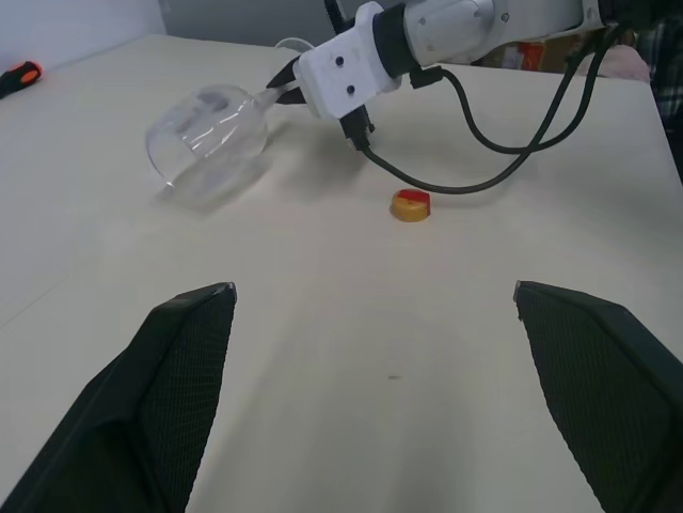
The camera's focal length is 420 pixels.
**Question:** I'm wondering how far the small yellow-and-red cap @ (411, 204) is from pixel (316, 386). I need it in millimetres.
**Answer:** 157

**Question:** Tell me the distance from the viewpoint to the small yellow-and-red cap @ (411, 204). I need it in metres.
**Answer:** 0.314

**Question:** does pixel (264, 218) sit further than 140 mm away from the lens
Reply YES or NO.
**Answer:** YES.

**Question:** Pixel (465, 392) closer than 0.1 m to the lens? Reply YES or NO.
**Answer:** NO.

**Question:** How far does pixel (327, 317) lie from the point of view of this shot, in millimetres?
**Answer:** 251

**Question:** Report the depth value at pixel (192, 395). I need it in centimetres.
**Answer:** 7.5

